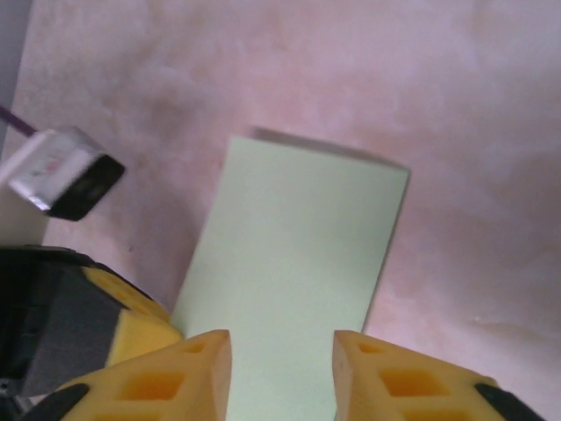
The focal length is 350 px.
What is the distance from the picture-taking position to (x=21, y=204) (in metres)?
0.177

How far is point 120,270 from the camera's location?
27.7cm

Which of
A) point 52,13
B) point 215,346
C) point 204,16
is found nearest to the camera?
point 215,346

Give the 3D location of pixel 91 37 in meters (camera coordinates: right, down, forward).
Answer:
(-0.196, -0.179, 0.363)

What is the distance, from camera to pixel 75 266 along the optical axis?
18.3 cm

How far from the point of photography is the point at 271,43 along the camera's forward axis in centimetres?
20.7

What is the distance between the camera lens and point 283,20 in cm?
20.4

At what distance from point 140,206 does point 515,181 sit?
241mm

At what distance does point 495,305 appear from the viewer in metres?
0.126

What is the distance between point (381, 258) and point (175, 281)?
0.143 m

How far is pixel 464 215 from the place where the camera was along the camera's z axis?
5.33 inches

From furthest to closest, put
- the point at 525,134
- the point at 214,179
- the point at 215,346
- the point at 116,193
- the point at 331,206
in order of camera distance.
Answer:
the point at 116,193, the point at 214,179, the point at 331,206, the point at 525,134, the point at 215,346

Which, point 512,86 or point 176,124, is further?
point 176,124

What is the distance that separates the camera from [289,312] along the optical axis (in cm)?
17.8

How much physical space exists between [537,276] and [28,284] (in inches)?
8.33

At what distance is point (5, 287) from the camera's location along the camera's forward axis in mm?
151

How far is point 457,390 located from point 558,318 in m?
0.080

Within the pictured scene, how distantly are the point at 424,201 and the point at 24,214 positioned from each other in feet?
0.634

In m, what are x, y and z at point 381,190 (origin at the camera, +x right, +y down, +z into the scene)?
(0.045, -0.009, 0.157)

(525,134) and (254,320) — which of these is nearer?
(525,134)

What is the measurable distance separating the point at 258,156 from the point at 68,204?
0.103 metres

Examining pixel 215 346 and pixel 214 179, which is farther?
pixel 214 179

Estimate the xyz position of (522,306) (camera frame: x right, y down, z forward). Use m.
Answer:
(0.084, 0.033, 0.121)
